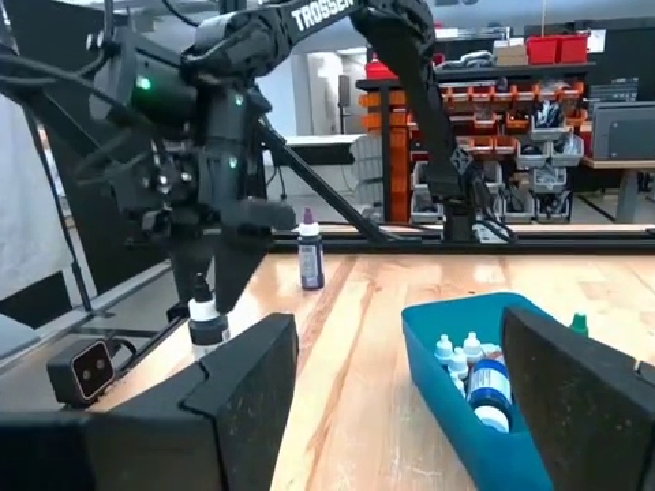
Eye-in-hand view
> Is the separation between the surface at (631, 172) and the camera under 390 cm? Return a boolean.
True
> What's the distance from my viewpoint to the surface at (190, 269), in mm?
401 mm
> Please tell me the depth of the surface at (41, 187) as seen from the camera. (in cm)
239.8 cm
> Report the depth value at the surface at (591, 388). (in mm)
69 mm
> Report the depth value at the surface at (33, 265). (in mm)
2371 mm
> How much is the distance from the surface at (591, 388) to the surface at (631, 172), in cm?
259.4 cm
